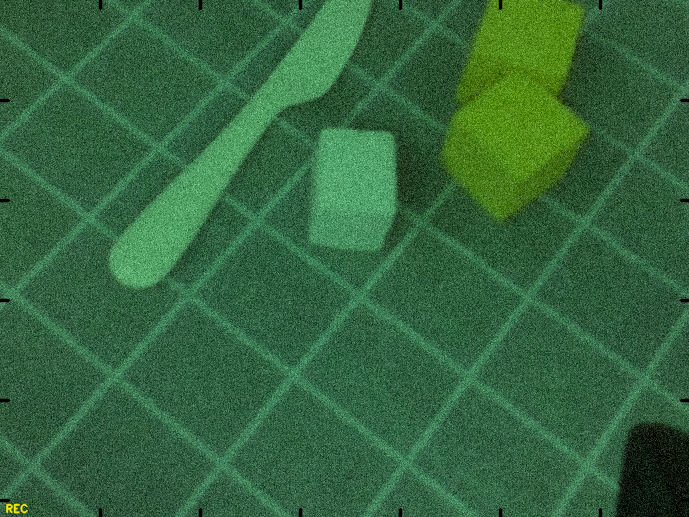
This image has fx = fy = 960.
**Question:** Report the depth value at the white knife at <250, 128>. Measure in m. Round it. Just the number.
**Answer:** 0.37

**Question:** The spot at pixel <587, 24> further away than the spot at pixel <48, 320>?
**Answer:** Yes.

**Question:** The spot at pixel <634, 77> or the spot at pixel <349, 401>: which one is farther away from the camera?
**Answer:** spot at pixel <634, 77>

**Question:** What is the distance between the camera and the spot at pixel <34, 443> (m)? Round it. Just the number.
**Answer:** 0.32

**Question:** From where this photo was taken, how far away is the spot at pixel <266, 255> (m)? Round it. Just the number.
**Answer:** 0.36

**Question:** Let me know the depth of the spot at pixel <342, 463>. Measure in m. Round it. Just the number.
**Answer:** 0.33

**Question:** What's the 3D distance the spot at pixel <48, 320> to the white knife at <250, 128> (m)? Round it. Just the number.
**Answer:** 0.10

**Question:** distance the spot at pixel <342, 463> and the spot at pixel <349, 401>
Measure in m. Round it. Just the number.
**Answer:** 0.02

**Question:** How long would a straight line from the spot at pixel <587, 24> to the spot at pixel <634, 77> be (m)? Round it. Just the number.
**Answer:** 0.03

